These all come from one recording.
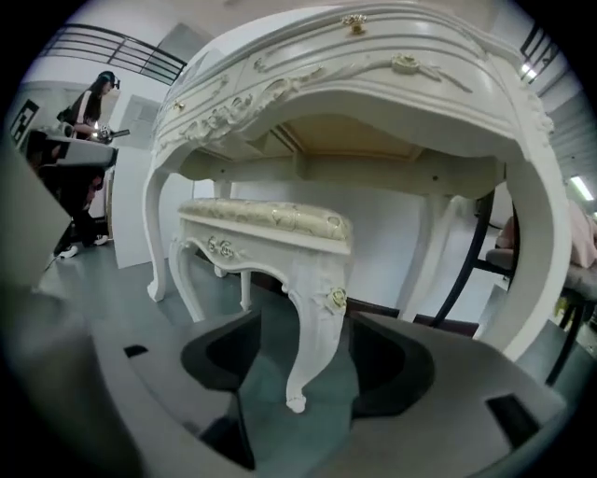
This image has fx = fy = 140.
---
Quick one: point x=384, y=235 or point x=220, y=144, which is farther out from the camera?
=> Point x=384, y=235
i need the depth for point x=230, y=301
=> 62.1 cm
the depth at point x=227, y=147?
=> 19.6 cm
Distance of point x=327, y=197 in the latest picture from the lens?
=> 53.9 cm
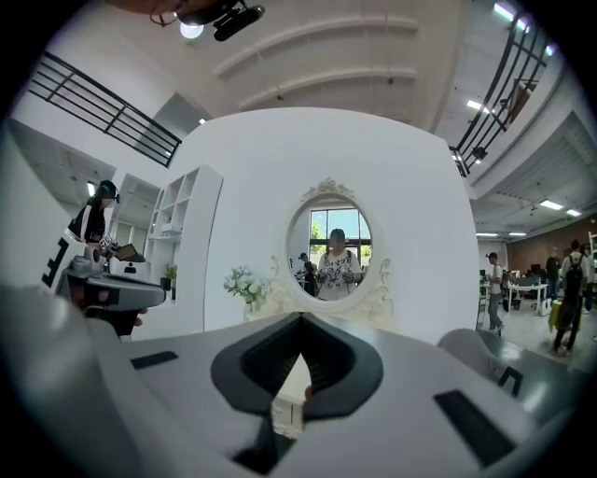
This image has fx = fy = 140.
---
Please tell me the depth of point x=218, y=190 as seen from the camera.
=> 113.2 cm
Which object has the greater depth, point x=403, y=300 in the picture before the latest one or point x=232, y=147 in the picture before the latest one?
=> Point x=403, y=300 in the picture before the latest one
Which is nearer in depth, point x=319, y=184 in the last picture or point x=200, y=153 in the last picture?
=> Point x=319, y=184 in the last picture
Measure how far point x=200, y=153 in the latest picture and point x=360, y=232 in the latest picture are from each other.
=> 218.7 cm
